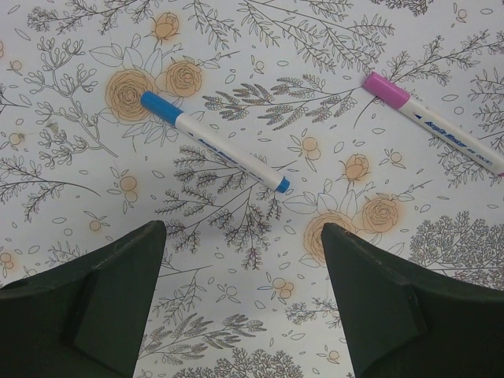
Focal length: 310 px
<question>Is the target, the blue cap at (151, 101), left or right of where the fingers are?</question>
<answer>left</answer>
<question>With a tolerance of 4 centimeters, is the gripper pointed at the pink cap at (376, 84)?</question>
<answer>No</answer>
